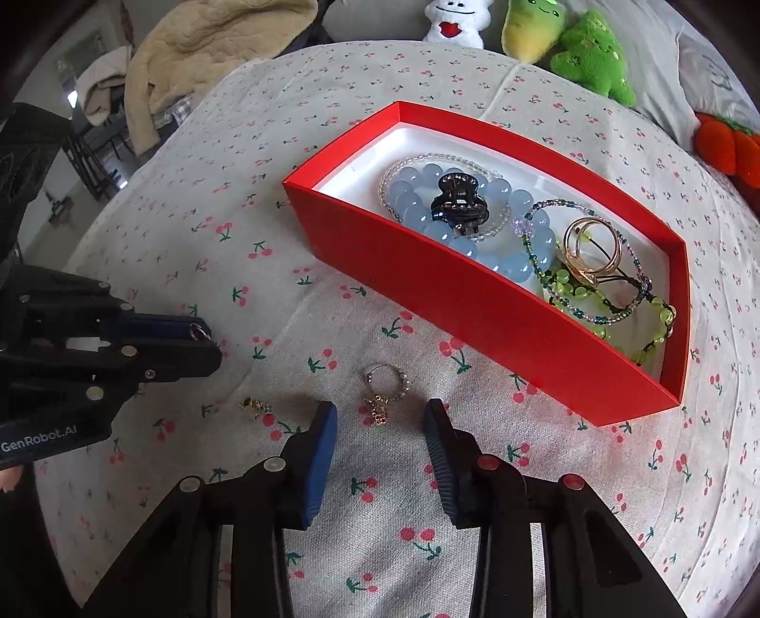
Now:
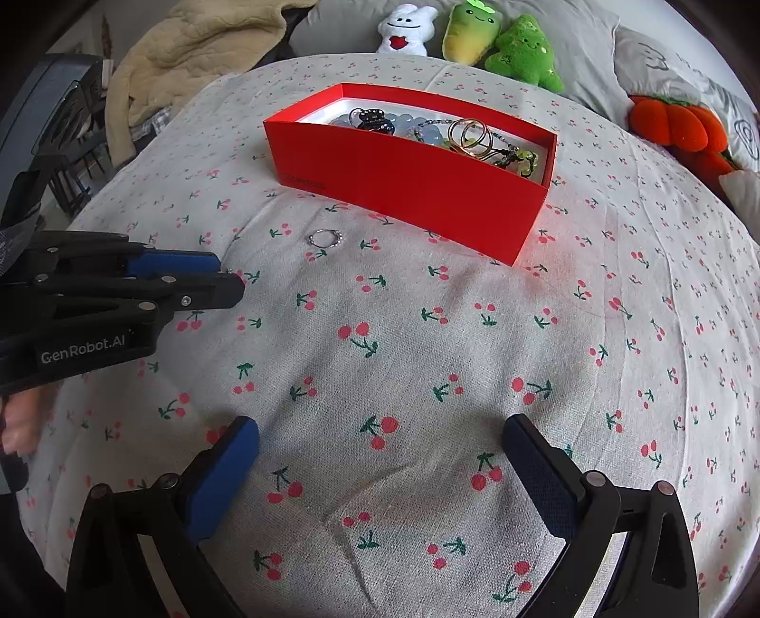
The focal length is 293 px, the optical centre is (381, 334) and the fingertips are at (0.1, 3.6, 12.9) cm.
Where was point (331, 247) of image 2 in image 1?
[393, 401]
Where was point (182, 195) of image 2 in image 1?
[187, 262]
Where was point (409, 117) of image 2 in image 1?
[504, 184]
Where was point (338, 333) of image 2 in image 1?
[400, 534]
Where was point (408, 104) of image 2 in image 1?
[492, 149]
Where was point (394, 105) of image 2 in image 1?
[475, 147]
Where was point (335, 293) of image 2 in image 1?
[399, 486]
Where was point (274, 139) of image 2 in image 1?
[304, 213]
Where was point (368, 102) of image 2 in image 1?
[435, 137]
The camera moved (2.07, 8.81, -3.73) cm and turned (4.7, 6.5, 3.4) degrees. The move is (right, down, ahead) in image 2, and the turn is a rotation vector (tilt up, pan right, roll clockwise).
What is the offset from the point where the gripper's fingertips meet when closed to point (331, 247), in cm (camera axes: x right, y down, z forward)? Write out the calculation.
In image 1: (393, 401)
Lens distortion: small
Without the rotation = (393, 401) rotated by (-4.7, -6.5, -3.4) degrees = (364, 427)
Shift in y = 427 − 247 = 180 px
Pixels from centre = 427 − 334 = 93 px
Depth = (focal length × move down − pixels from centre × move ahead) / shift = (293 × 8.81 − 93 × (-3.73)) / 180 = (2581.33 − (-346.89)) / 180 = 2928.22 / 180 = 16.3 cm
Right of the camera ≈ -2.9 cm
Down from the camera ≈ -5.0 cm
From the fingertips = (right, down, depth) − fingertips = (-2.9, -5.0, 16.3) − (0.1, 3.6, 12.9) = (-3.0, -8.6, 3.4) cm
Would the fingertips close on that exact spot? no
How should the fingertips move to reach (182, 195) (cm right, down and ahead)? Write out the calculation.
In image 1: (187, 262)
Lens distortion: too large to triangulate
Depth by eye ≈ 18.5 cm
Right of the camera ≈ -16.9 cm
Down from the camera ≈ -11.7 cm
From the fingertips = (right, down, depth) − fingertips = (-16.9, -11.7, 18.5) − (0.1, 3.6, 12.9) = (-17.0, -15.3, 5.6) cm
Would the fingertips close on that exact spot? no
